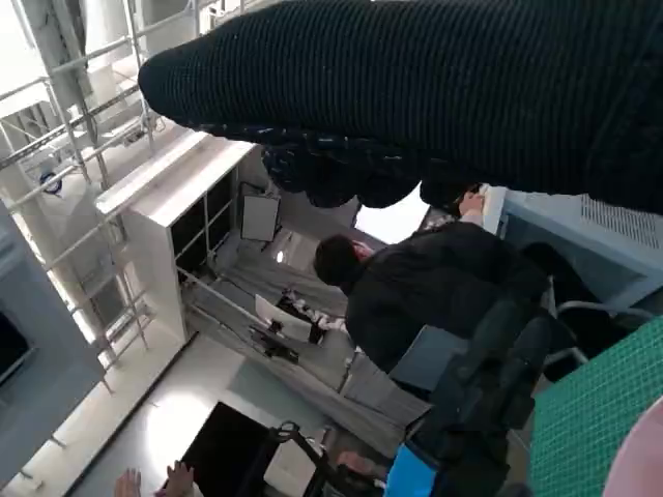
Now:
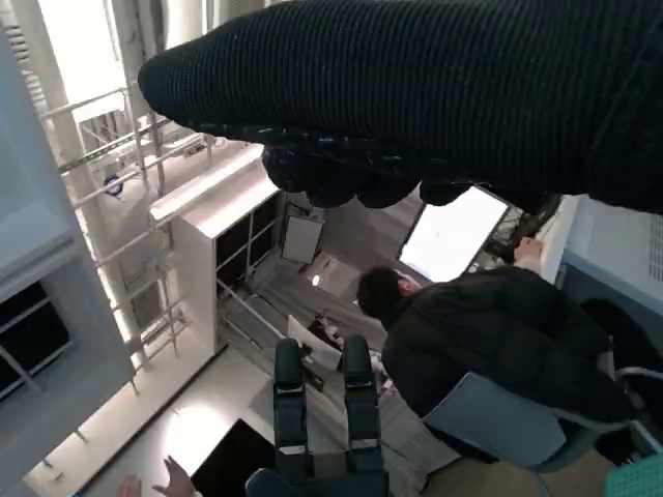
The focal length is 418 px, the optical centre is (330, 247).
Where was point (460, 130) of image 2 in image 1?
on the gripper
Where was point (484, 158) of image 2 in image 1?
on the gripper
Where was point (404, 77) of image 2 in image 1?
on the gripper
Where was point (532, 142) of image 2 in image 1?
on the gripper
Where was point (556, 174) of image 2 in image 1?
on the gripper
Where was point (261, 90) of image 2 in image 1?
on the gripper
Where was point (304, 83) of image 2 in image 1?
on the gripper
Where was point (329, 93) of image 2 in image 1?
on the gripper
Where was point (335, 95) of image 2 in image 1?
on the gripper
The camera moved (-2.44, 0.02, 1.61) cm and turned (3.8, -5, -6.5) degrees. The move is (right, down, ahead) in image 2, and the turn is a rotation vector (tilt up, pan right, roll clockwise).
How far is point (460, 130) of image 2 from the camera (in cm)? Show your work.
Same point in image 1: it moves with the camera, so can't triangulate
Depth by eye ~ 5.9 cm
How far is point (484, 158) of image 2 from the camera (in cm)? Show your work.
Same point in image 1: it moves with the camera, so can't triangulate
Depth by eye ~ 6.0 cm
